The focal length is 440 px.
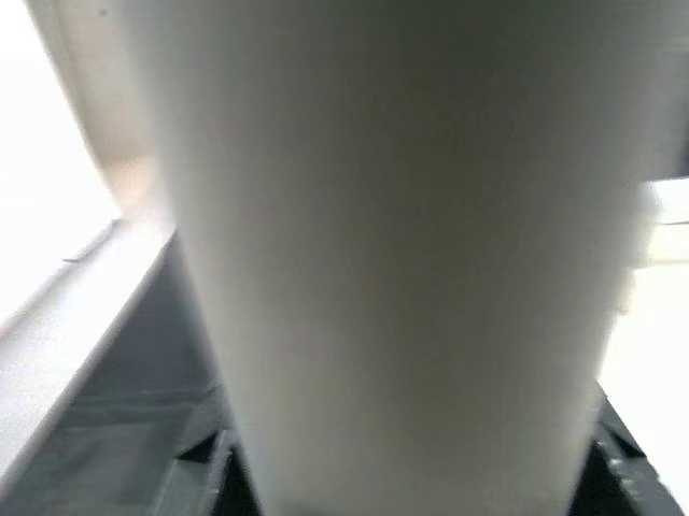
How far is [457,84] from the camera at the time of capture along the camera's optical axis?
45 mm

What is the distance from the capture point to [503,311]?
0.174 feet

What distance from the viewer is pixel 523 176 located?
49 mm

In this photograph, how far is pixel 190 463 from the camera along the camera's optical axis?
0.064 metres

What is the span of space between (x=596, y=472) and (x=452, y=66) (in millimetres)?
63

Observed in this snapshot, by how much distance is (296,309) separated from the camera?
0.055 meters

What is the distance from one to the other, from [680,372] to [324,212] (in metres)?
0.269

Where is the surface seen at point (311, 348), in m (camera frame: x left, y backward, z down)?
(0.005, -0.056, 0.013)

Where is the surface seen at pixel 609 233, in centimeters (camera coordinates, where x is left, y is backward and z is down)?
(-3.3, -5.3, -0.2)

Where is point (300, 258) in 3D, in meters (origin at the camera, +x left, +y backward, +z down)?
(0.005, -0.052, 0.001)

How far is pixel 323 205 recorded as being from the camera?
49 millimetres

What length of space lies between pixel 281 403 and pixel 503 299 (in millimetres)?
34

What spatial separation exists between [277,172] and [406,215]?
1.6 cm

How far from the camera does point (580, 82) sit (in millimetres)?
45

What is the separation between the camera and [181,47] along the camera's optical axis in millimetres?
48

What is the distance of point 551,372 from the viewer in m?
0.058

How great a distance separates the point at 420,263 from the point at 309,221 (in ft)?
0.046
